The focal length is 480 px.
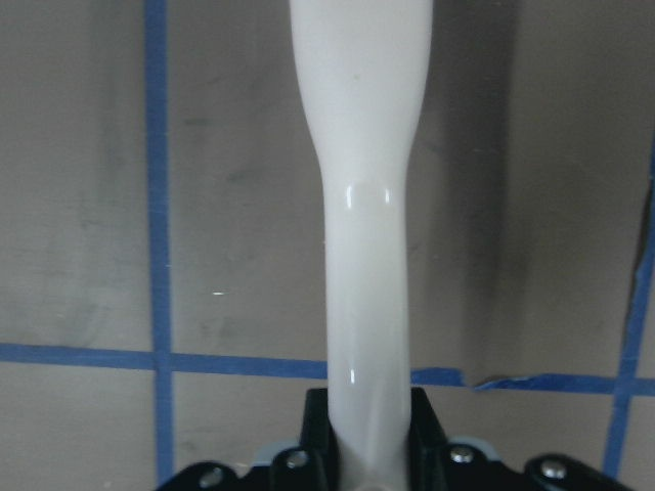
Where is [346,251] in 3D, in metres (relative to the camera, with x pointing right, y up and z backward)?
(0.005, -0.001, -0.128)

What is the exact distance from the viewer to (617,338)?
9.29 inches

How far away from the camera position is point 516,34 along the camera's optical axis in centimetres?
21.1

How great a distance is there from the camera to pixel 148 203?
0.227 metres

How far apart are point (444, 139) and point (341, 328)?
0.126m

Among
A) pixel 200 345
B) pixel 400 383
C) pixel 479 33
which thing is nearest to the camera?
pixel 400 383

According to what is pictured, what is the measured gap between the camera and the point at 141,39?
21.3cm

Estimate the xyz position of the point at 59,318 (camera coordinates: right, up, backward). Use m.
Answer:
(-0.136, -0.036, -0.238)

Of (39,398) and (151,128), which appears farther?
(39,398)

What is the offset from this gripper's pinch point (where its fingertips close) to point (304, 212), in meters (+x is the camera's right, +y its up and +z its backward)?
(-0.024, 0.075, -0.067)

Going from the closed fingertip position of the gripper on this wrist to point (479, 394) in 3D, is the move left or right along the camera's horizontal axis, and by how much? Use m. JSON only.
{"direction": "right", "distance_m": 0.065}

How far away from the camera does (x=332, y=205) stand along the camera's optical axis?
13.0cm

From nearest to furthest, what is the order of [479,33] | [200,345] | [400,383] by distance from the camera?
[400,383] → [479,33] → [200,345]

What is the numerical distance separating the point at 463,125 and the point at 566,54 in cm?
5.4

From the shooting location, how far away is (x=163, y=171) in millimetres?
224

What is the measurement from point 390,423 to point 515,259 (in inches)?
5.18

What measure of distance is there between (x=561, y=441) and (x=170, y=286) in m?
0.216

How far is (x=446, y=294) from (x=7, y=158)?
0.723 feet

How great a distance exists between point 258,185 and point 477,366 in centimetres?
14.2

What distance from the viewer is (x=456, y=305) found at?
0.769 feet

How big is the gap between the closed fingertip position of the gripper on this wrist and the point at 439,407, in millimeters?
99

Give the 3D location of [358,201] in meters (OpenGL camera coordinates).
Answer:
(0.008, 0.012, -0.126)

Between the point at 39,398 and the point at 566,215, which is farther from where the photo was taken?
the point at 39,398

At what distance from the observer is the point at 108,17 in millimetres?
212

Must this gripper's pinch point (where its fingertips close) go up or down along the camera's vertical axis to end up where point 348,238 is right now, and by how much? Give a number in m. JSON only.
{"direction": "up", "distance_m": 0.060}

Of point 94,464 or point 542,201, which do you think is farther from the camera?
point 94,464

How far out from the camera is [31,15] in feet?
0.695
